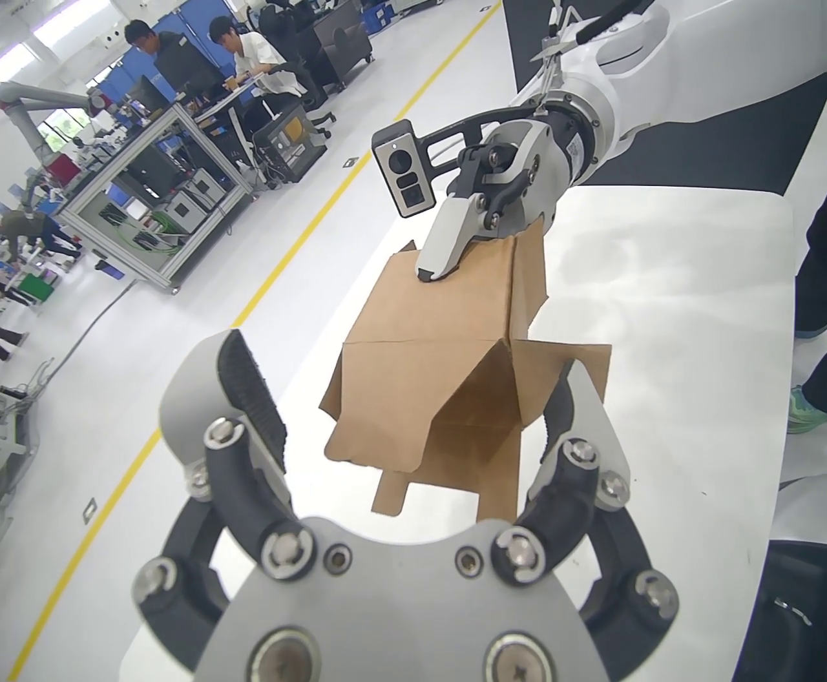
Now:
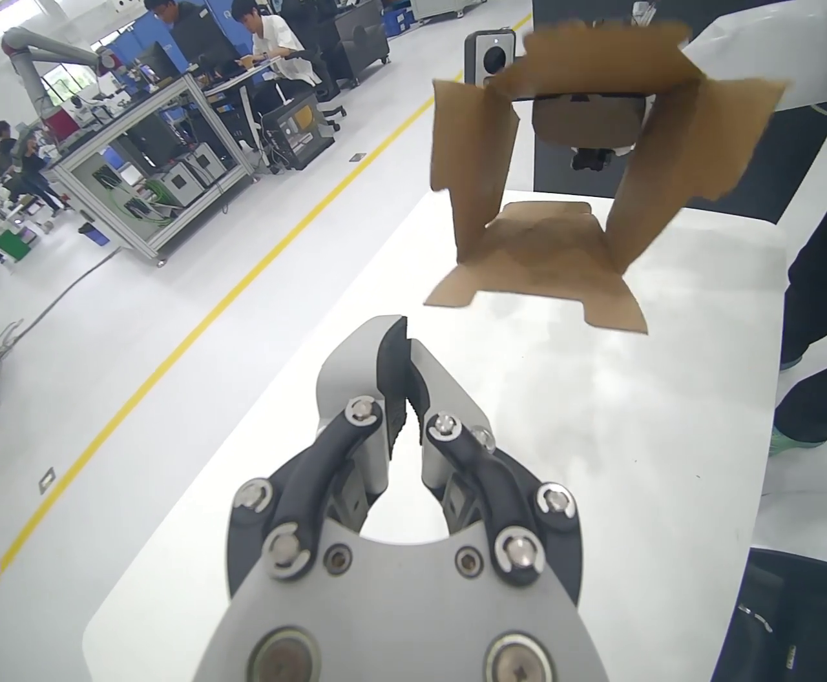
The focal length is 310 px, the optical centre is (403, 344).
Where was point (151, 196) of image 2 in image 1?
[158, 226]
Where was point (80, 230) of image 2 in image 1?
[96, 267]
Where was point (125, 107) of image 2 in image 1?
[121, 144]
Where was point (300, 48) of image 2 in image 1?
[281, 61]
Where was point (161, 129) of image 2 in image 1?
[160, 160]
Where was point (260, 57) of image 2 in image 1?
[243, 76]
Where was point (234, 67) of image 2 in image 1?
[220, 90]
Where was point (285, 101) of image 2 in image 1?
[274, 116]
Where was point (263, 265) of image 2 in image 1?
[269, 282]
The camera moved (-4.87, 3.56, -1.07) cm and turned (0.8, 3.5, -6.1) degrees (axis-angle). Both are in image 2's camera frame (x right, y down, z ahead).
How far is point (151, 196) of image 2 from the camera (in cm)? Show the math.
Same point in image 1: (158, 226)
Lens distortion: too large to triangulate
Depth by eye ≈ 237.3 cm
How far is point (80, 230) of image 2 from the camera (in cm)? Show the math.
Same point in image 1: (96, 267)
Lens distortion: too large to triangulate
Depth by eye ≈ 304.5 cm
